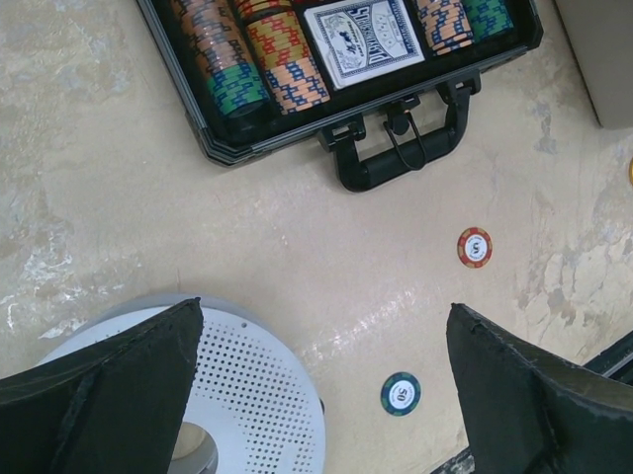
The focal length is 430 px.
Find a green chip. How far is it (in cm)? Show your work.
Position in the image: (400, 393)
Edges: (401, 372), (401, 416)
Span in pixels = 416 - 372 = 44 px
Actual span ≈ 4.0 cm
Distance from the camera = focal length × actual span / span in pixels = 430 × 4.0 / 44 = 39.1 cm
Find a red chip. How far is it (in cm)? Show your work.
Position in the image: (475, 248)
Edges: (474, 227), (474, 268)
Span in pixels = 268 - 227 = 41 px
Actual span ≈ 4.0 cm
Distance from the camera = focal length × actual span / span in pixels = 430 × 4.0 / 41 = 42.0 cm
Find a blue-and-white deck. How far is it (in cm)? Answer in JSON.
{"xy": [364, 39], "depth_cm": 34.7}
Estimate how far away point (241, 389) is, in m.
0.274
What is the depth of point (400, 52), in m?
0.359
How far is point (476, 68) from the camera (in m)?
0.360
